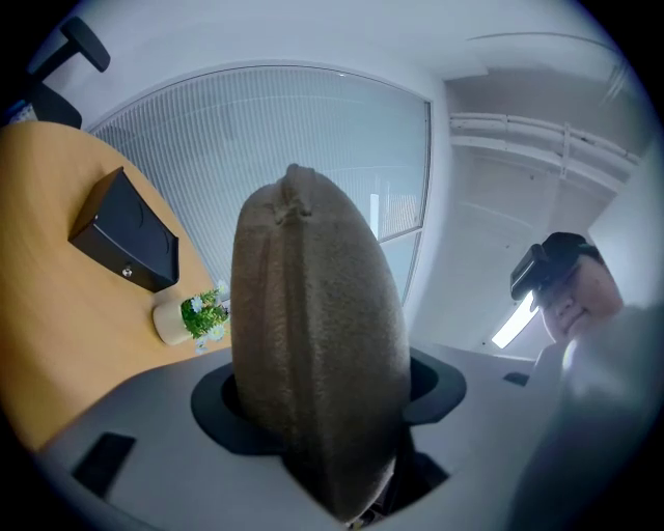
How much distance lies between point (429, 149) and point (457, 282), point to point in m? 2.02m
Compared with point (465, 331), is point (195, 205) closer to the camera? yes
What is the distance between point (194, 211) and point (400, 254), measured point to point in m? 1.49m
How far back from the lens is point (429, 282) in m? 2.02m
